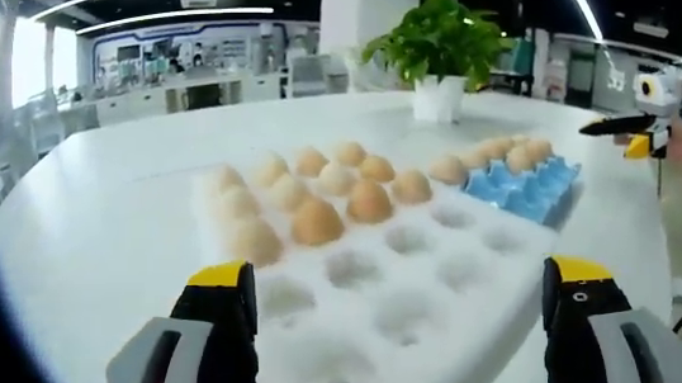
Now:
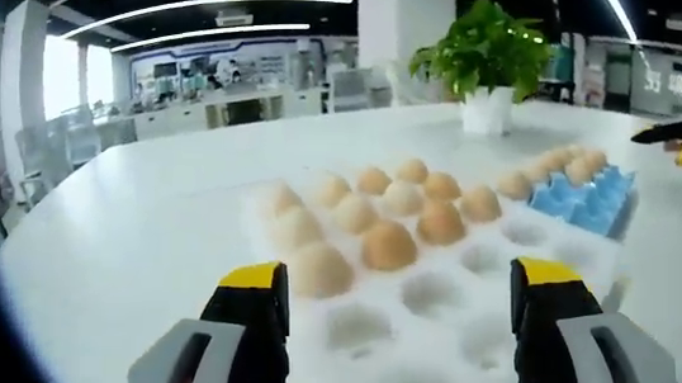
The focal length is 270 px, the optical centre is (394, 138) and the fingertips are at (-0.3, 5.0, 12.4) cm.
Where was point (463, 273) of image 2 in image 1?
[386, 250]
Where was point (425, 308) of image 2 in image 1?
[347, 282]
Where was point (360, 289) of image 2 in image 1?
[288, 262]
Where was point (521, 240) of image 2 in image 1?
[451, 223]
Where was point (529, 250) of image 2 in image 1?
[458, 233]
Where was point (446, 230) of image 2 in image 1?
[374, 210]
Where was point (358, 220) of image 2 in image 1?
[292, 198]
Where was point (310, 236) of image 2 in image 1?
[246, 213]
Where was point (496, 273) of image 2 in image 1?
[423, 252]
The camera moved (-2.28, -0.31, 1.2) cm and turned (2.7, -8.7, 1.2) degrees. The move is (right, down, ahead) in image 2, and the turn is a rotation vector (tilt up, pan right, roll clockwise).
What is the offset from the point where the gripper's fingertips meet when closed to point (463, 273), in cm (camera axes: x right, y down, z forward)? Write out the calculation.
In image 1: (386, 250)
Lens distortion: too large to triangulate
Estimated depth: about 16.2 cm
Right of the camera: about 4.7 cm
Down from the camera: about 9.1 cm
From the fingertips = (right, down, depth) - fingertips = (4.7, 9.1, 16.2) - (-0.3, 5.0, 12.4) = (5.0, 4.1, 3.8) cm
Would the fingertips close on that exact spot? no
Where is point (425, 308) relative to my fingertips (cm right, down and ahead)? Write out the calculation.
In image 1: (347, 282)
Lens distortion: too large to triangulate
Estimated depth: about 13.2 cm
Right of the camera: about 1.8 cm
Down from the camera: about 9.8 cm
From the fingertips = (right, down, depth) - fingertips = (1.8, 9.8, 13.2) - (-0.3, 5.0, 12.4) = (2.1, 4.8, 0.8) cm
Would the fingertips close on that exact spot? no
